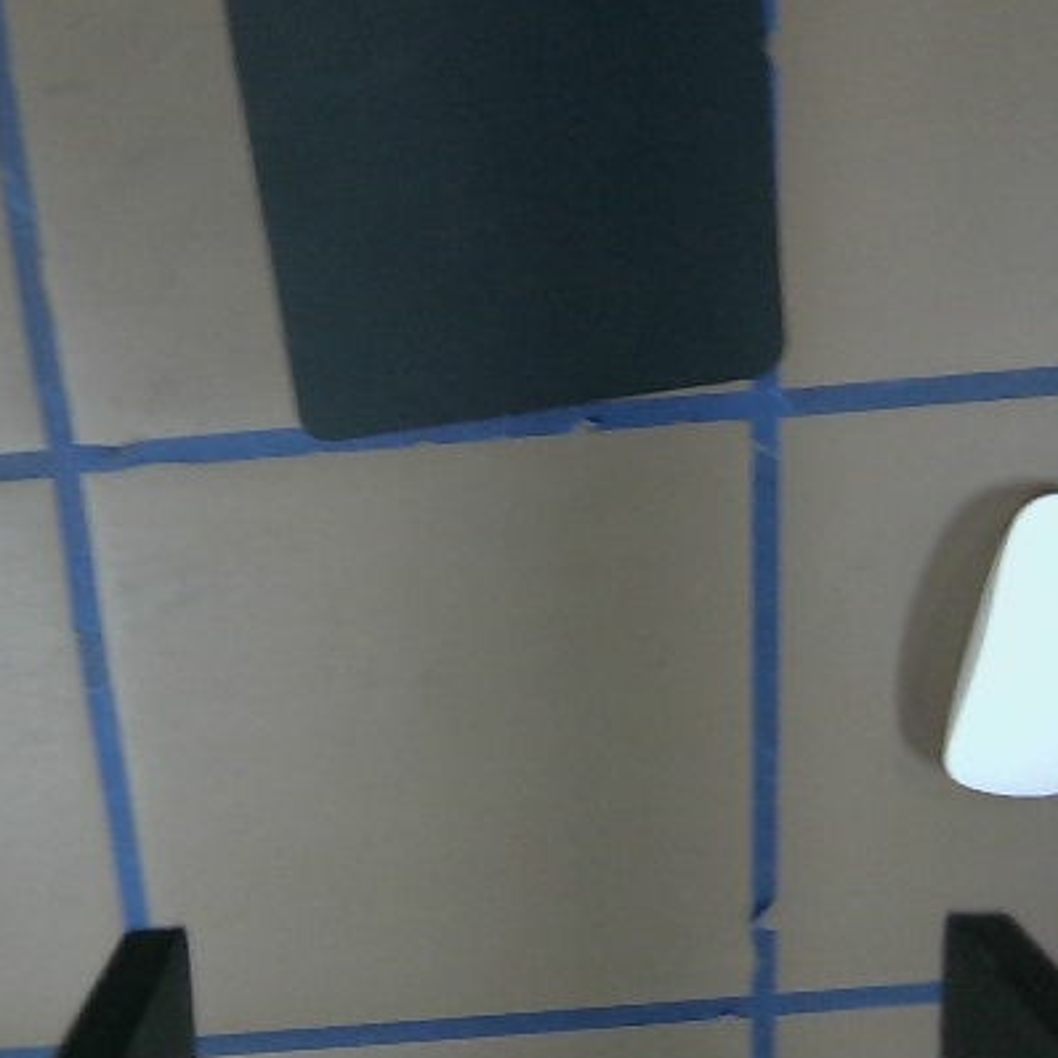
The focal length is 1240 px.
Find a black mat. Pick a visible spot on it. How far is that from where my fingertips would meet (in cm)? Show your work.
Where the fingertips would meet: pixel (558, 947), depth ≈ 16.0 cm
Black mat: pixel (487, 128), depth ≈ 38.9 cm
Forward = object depth − fingertip depth = 38.9 − 16.0 = 22.9 cm
Right of the fingertips ≈ -0.6 cm
Down from the fingertips ≈ -17.5 cm
Straight-line distance = √(forward² + right² + down²) = √(22.9² + (-0.6)² + (-17.5)²) = 28.8 cm
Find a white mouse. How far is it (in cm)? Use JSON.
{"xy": [1056, 647], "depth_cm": 41.6}
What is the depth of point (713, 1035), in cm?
48.5
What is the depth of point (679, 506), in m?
0.425
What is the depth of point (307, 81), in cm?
38.6
